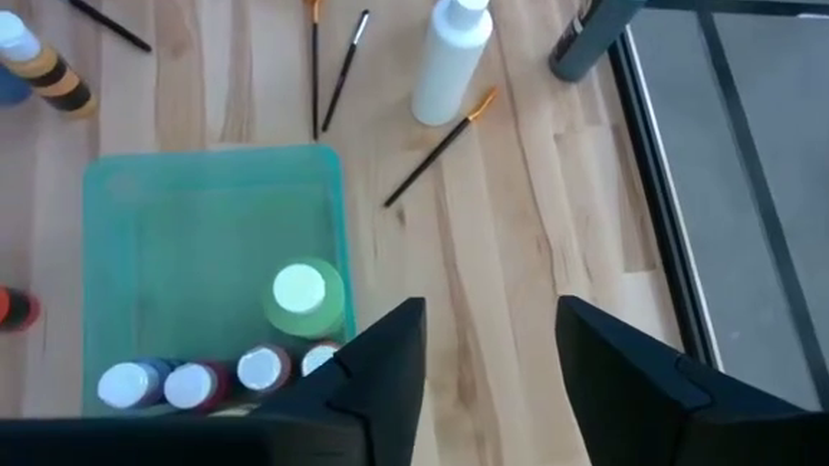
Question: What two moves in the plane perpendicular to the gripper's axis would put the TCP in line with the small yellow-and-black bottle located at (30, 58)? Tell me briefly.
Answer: The move is 32 centimeters left and 6 centimeters up.

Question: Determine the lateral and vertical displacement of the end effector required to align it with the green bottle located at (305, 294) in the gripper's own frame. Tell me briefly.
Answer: Move 10 centimeters left and 6 centimeters down.

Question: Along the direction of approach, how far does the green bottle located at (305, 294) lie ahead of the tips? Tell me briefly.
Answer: I'd say 14 centimeters.

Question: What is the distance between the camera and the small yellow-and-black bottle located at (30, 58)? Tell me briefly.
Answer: Roughly 34 centimeters from the viewpoint.

